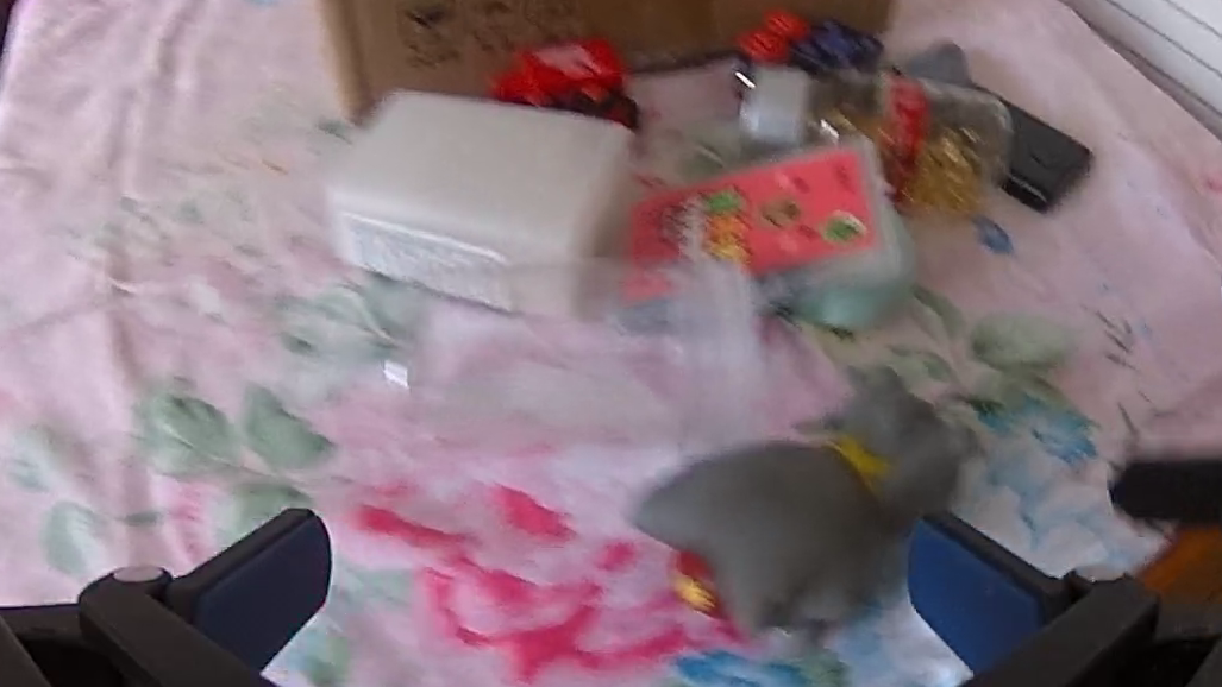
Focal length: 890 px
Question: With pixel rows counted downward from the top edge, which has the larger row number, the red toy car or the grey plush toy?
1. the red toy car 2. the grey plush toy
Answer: 2.

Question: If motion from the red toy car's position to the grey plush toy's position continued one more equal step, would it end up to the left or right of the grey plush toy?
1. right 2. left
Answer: 1.

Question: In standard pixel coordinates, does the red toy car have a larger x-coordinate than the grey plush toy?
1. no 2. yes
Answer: 1.

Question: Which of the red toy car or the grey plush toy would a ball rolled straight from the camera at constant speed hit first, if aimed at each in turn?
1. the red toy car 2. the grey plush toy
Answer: 2.

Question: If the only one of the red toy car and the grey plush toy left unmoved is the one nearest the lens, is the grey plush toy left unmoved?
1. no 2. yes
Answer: 2.

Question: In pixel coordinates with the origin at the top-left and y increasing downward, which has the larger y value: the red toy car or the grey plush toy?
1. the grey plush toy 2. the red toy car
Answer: 1.

